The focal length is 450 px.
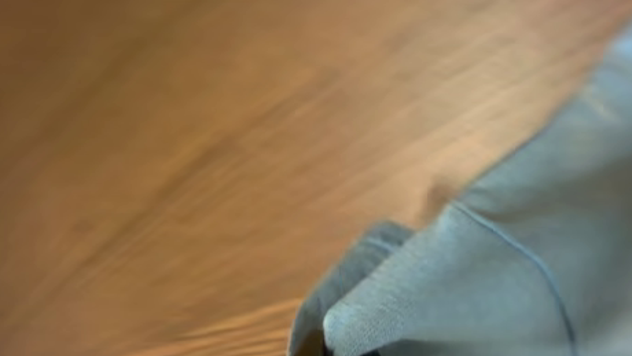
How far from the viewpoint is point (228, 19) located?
0.291m

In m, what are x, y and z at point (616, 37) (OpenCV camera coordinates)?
(0.133, -0.062, 0.192)

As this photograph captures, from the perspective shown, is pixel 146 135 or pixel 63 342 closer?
pixel 146 135

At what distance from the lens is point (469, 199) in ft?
0.756

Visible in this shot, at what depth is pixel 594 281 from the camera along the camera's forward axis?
205mm

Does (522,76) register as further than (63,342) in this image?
No

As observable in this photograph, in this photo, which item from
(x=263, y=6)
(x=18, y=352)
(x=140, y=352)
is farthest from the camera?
(x=18, y=352)

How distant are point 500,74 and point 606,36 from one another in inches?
1.84

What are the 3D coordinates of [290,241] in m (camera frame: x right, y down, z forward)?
(-0.016, 0.041, 0.288)

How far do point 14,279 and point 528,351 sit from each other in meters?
0.470

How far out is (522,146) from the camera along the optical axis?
21.6cm

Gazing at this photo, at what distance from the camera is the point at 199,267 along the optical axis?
0.329 meters

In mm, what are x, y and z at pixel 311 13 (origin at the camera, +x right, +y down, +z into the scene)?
(-2, -96, 262)

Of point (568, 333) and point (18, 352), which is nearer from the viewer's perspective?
point (568, 333)

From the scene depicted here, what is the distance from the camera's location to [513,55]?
0.213m

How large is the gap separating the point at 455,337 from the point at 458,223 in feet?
0.206

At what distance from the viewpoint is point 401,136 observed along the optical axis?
0.245 m

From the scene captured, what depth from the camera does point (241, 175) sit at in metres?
0.301

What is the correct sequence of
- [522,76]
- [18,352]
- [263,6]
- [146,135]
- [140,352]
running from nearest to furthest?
[522,76]
[263,6]
[146,135]
[140,352]
[18,352]

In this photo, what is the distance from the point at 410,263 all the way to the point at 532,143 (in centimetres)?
9.0

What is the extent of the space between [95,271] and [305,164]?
0.233 meters

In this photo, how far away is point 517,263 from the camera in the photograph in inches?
8.67

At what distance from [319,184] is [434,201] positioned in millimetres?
71
